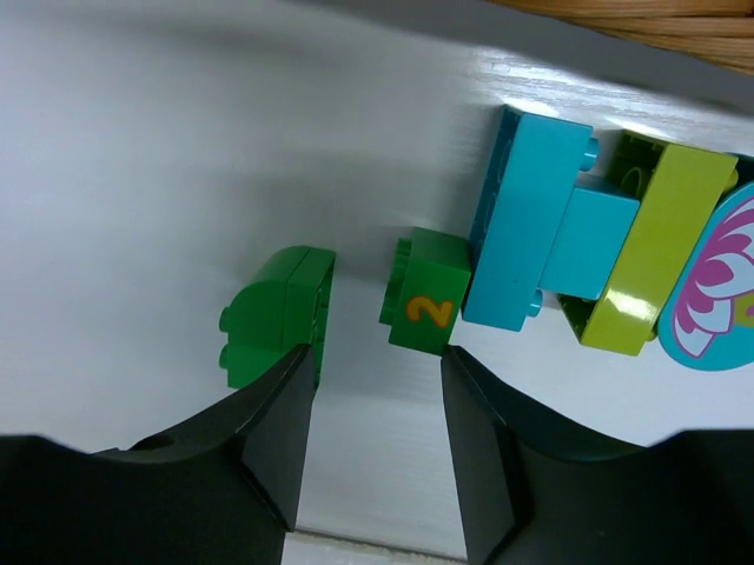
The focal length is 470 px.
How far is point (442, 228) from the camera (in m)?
0.166
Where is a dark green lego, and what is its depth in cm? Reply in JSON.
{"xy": [278, 312], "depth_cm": 14.8}
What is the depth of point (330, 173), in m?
0.161
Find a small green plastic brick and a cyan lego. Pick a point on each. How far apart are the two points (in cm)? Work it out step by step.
Small green plastic brick: pixel (430, 276), depth ≈ 14.0 cm
Cyan lego: pixel (540, 152), depth ≈ 12.2 cm
Gap across the image ≈ 4.2 cm
Depth gap = 14.0 − 12.2 = 1.8 cm
Straight-line distance = √(gap across the image² + depth gap²) = √(4.2² + 1.8²) = 4.6 cm
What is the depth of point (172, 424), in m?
0.219
